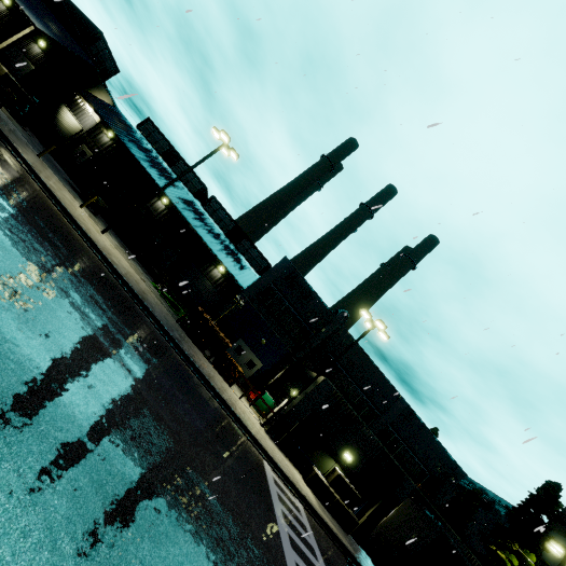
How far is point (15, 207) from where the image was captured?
1060 cm

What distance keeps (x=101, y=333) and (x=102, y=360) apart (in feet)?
4.88

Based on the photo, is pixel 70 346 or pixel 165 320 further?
pixel 165 320

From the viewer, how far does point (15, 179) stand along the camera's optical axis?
1319cm

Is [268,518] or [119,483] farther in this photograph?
[268,518]

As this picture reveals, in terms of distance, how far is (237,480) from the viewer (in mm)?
10255

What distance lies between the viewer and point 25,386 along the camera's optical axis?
483 cm

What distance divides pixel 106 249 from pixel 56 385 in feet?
46.8

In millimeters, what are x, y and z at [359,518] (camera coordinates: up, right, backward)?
(-14532, 4695, -21041)

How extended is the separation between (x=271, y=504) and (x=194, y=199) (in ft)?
108

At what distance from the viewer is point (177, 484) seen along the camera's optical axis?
22.0 feet

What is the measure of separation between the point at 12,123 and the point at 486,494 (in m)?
67.8

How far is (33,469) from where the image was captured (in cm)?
389

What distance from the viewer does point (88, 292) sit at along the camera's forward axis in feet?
35.6

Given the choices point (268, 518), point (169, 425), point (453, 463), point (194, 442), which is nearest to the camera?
point (169, 425)

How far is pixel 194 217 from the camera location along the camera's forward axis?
110ft

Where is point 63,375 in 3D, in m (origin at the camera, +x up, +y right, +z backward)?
(-1.64, -3.88, -5.92)

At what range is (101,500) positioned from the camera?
4501 millimetres

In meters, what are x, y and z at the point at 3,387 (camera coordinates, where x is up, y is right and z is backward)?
(-1.39, -3.71, -4.43)

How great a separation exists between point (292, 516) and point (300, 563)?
3211 millimetres

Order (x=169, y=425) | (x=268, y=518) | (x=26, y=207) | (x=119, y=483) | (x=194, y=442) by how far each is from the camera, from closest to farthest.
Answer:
1. (x=119, y=483)
2. (x=169, y=425)
3. (x=194, y=442)
4. (x=268, y=518)
5. (x=26, y=207)

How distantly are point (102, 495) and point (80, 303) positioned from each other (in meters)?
6.22

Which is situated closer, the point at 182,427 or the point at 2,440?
the point at 2,440
